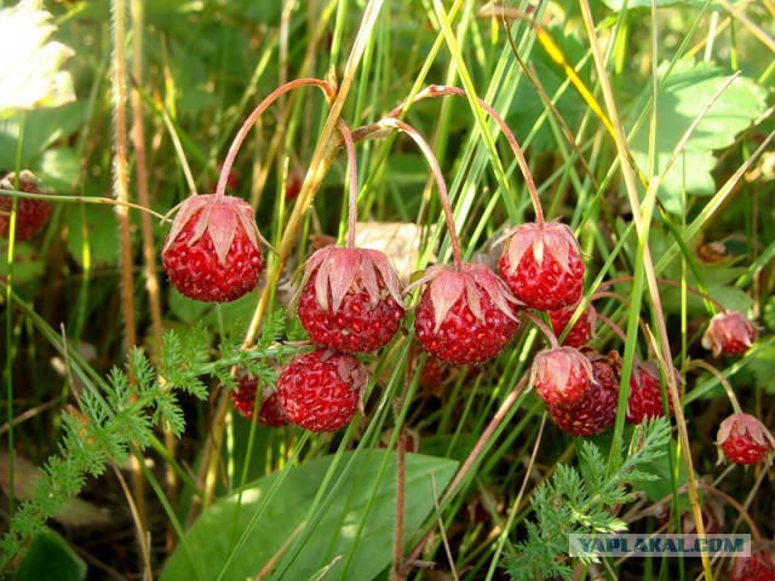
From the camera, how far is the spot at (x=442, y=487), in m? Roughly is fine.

It's 0.21 m away.

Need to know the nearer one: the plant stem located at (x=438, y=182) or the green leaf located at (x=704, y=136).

The closer one is the plant stem.

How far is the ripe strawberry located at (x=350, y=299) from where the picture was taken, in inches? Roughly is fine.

Roughly 7 in.

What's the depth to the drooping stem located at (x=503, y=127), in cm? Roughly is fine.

It's 18 cm away.

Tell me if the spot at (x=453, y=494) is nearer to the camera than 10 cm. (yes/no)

no

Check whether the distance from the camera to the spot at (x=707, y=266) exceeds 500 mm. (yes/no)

no

